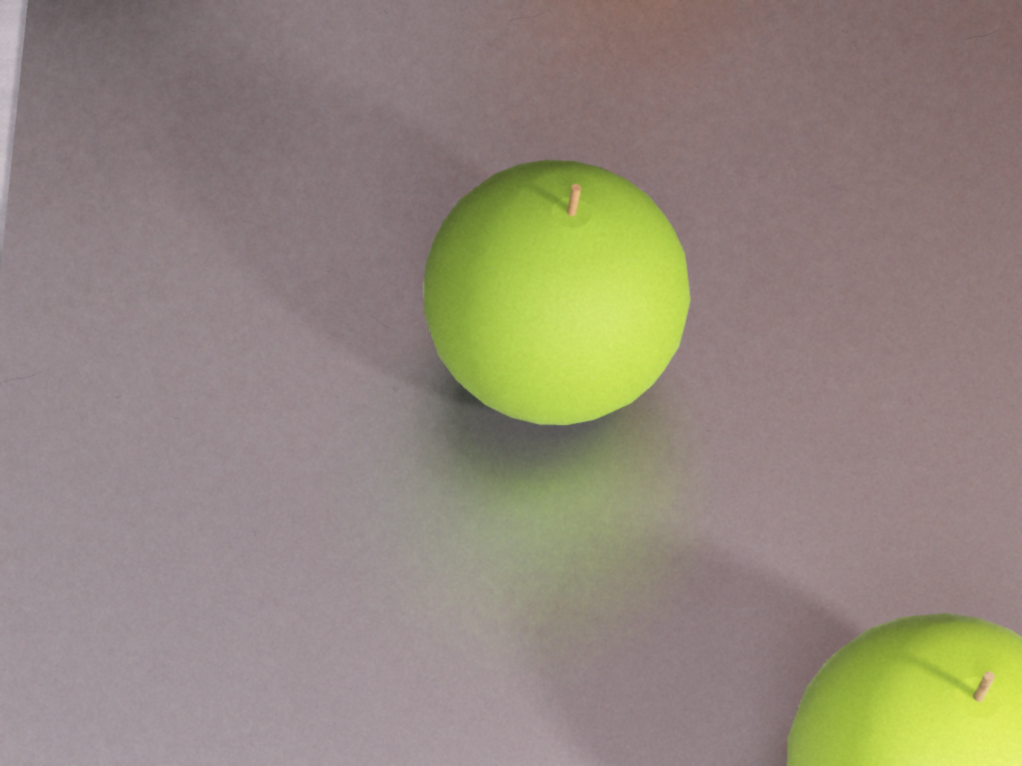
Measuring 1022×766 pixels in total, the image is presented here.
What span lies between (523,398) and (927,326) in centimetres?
14.4

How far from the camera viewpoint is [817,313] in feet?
2.404

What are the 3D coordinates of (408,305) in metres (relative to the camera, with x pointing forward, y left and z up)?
(0.718, 0.030, 0.023)

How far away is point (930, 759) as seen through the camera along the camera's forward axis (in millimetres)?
568

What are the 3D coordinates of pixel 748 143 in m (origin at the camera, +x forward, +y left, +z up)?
(0.772, -0.076, 0.077)

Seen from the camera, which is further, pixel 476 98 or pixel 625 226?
pixel 476 98

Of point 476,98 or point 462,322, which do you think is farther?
point 476,98

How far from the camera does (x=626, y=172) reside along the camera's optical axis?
0.759 metres

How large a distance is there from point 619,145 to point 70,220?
6.83 inches

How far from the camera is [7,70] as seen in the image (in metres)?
0.759

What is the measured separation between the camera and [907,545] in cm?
68.5

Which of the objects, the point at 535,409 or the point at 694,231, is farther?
the point at 694,231

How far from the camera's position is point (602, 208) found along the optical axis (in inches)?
25.88

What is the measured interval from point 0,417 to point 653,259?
0.618ft

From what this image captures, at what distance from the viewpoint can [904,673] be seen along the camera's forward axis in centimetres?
58.0

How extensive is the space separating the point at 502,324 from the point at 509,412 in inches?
1.29

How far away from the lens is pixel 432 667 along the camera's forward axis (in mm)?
645

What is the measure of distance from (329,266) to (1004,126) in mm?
230

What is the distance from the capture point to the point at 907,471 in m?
0.701

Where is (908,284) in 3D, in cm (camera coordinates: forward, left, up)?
(74.3, -12.2, 3.0)

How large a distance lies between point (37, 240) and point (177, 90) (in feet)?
0.244
